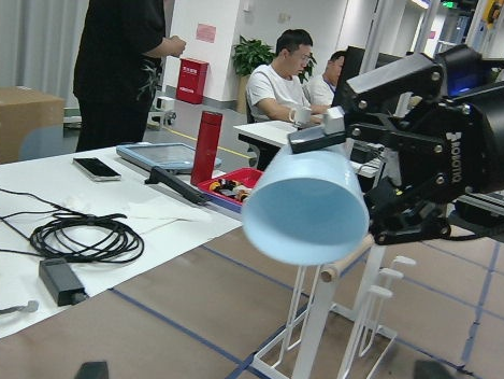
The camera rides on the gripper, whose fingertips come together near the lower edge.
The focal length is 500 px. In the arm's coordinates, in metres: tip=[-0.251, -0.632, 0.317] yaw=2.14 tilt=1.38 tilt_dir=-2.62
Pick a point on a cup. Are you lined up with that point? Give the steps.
Cup: pixel (304, 213)
Going straight down, the gripper lands: below the image
Error right in the image ≈ 0.053 m
Error up in the image ≈ 0.227 m
Image right, in the arm's axes = (cos(yaw), sin(yaw)) = (cos(2.14), sin(2.14)) = (-0.539, 0.842)
Image up, in the arm's axes = (-sin(yaw), cos(yaw)) = (-0.842, -0.539)
Move = error right × image right + error up × image up = 0.053 × (-0.539, 0.842) + 0.227 × (-0.842, -0.539) = (-0.220, -0.078) m
Goal = tip + move = (-0.251, -0.632) + (-0.220, -0.078) = (-0.471, -0.710) m
Distance to move = √((-0.220)² + (-0.078)²) = 0.233 m
Lined up (within 0.02 m)? 0.233 ≥ 0.02, so no
